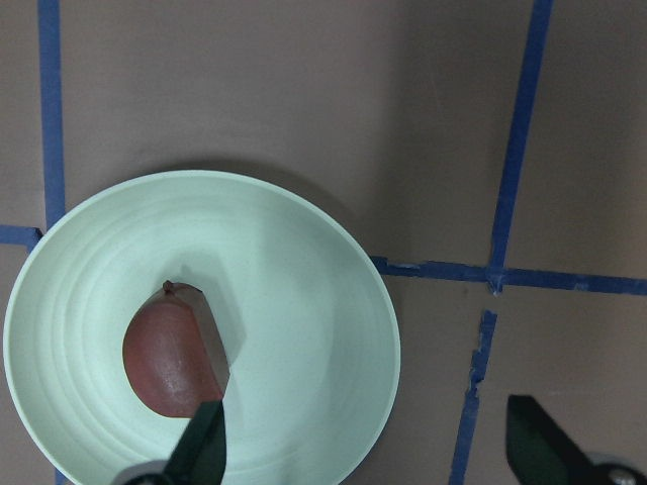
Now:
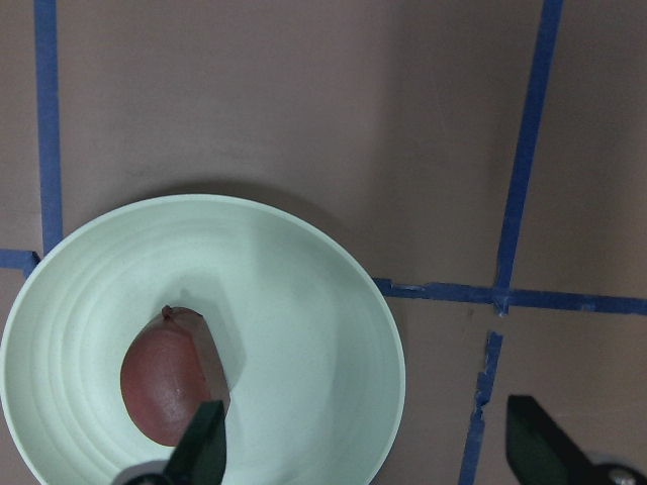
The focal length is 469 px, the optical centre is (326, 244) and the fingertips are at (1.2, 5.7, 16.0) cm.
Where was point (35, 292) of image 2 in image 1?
[38, 267]
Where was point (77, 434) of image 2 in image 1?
[79, 407]
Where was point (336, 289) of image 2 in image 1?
[334, 267]
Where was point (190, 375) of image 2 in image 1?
[191, 347]
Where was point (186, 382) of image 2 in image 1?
[187, 354]
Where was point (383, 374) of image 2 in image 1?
[378, 350]
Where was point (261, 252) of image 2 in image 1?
[260, 229]
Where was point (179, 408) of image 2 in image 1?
[180, 379]
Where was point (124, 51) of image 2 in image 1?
[126, 30]
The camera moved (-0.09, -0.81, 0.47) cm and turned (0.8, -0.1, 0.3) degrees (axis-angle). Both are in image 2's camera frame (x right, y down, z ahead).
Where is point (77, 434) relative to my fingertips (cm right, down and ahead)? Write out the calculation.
In image 1: (79, 407)
Lens distortion: small
With the camera's turn undone = (79, 407) rotated by (-0.8, 0.1, -0.3) degrees = (80, 416)
Disparity in y = 416 - 434 = -18 px
Pixels from centre = 416 - 244 = 172 px
Depth = (focal length × move down - pixels from centre × move ahead) / disparity = (469 × (-0.81) - 172 × 0.47) / (-18) = (-379.89 - 80.84) / (-18) = -460.73 / (-18) = 25.6 cm
Right of the camera = (x - centre x) × depth / focal length = (77 - 326) × 25.6 / 469 = -13.6 cm
Down from the camera = (y - centre y) × depth / focal length = (434 - 244) × 25.6 / 469 = 10.4 cm
From the fingertips = (right, down, depth) - fingertips = (-13.6, 10.4, 25.6) - (1.2, 5.7, 16.0) = (-14.8, 4.7, 9.6) cm
Between the fingers? no
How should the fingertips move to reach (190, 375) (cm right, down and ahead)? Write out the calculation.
In image 1: (191, 347)
Lens distortion: small
With the camera's turn undone = (191, 347) rotated by (-0.8, 0.1, -0.3) degrees = (192, 355)
Disparity in y = 355 - 375 = -20 px
Pixels from centre = 355 - 244 = 111 px
Depth = (focal length × move down - pixels from centre × move ahead) / disparity = (469 × (-0.81) - 111 × 0.47) / (-20) = (-379.89 - 52.17) / (-20) = -432.06 / (-20) = 21.6 cm
Right of the camera = (x - centre x) × depth / focal length = (190 - 326) × 21.6 / 469 = -6.3 cm
Down from the camera = (y - centre y) × depth / focal length = (375 - 244) × 21.6 / 469 = 6.0 cm
From the fingertips = (right, down, depth) - fingertips = (-6.3, 6.0, 21.6) - (1.2, 5.7, 16.0) = (-7.5, 0.3, 5.6) cm
Between the fingers? no
